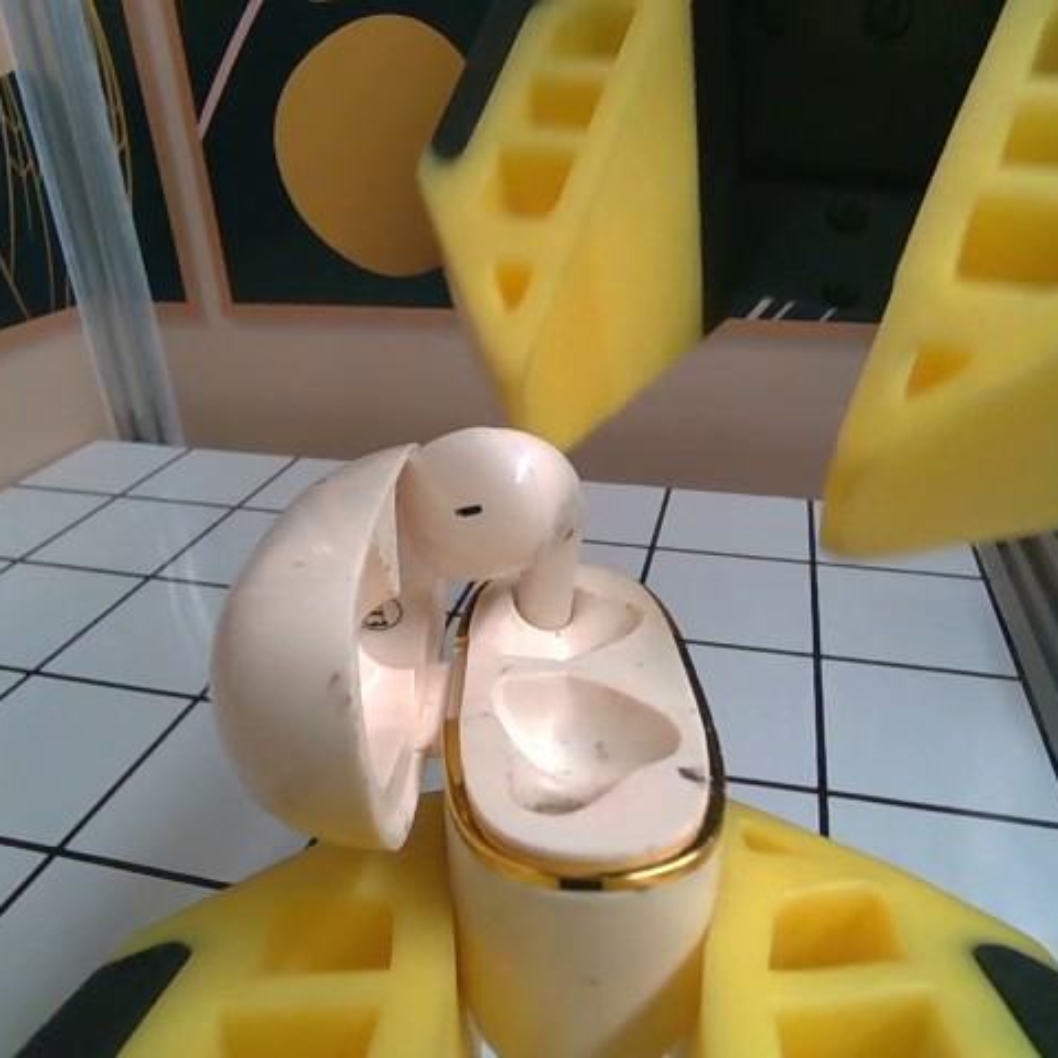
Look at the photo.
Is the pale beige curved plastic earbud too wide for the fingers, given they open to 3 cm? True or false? False.
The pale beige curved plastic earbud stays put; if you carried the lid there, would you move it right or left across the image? Right.
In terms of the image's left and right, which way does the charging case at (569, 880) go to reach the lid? Left.
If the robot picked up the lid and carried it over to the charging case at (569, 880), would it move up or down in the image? Down.
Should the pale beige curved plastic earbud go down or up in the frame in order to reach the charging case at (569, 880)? Down.
